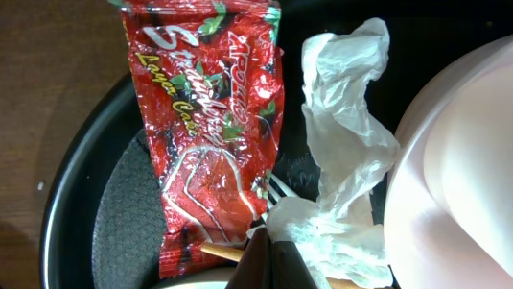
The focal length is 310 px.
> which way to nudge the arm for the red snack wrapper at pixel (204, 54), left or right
Left.
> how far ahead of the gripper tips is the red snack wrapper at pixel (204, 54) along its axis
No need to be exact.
3 centimeters.
